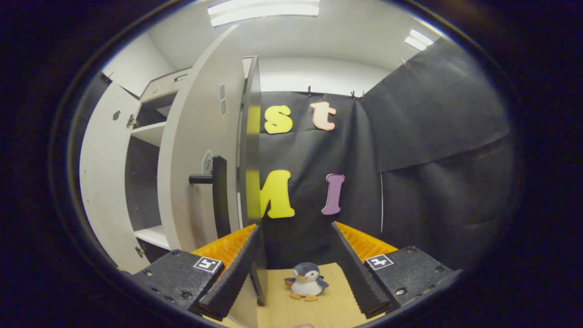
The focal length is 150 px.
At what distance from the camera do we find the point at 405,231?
59.1 centimetres

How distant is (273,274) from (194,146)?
3.253ft

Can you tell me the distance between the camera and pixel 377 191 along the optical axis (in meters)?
0.839

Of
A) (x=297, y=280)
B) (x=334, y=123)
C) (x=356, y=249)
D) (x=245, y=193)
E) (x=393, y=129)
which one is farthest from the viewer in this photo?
(x=334, y=123)

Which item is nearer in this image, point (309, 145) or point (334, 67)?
point (309, 145)

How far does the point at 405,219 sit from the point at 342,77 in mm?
1488

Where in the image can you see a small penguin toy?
(305, 281)

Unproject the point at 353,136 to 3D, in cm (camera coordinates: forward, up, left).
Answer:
(93.7, 21.1, -42.2)

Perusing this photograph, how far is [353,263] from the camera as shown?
0.244ft

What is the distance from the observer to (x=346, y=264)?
0.280 ft

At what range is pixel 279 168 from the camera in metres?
0.868

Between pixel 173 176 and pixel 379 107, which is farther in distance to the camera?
pixel 379 107

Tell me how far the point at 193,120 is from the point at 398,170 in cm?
94.0

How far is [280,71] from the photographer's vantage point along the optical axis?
45.46 inches

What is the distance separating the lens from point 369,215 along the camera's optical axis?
83.1 cm

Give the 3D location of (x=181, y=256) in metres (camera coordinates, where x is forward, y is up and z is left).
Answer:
(0.060, -0.069, 0.074)

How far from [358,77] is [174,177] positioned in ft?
5.813

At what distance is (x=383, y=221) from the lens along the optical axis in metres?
0.791
